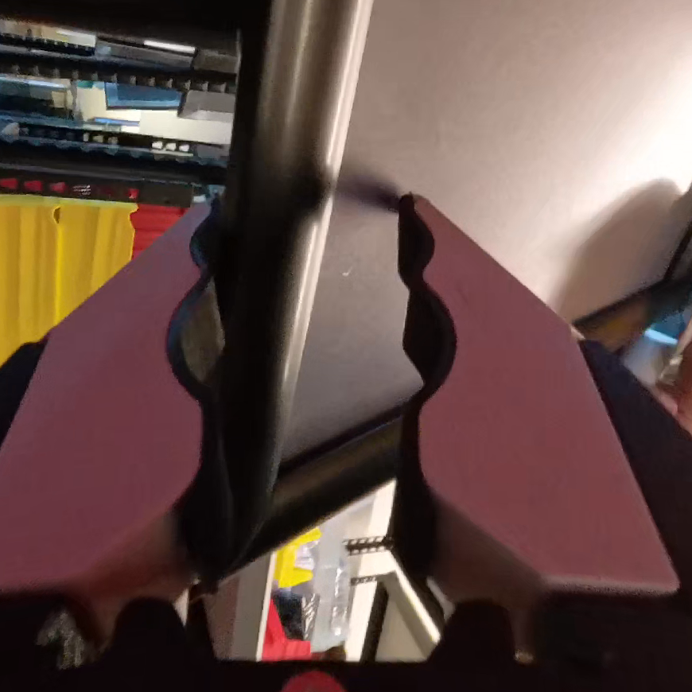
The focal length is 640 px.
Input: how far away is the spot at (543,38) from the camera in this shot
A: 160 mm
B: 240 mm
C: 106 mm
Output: A
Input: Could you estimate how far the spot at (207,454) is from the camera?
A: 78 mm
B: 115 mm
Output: A
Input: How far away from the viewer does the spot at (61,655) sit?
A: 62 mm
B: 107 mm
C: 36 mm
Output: A
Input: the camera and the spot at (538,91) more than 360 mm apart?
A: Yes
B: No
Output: B
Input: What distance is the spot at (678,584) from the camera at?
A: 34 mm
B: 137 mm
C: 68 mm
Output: C
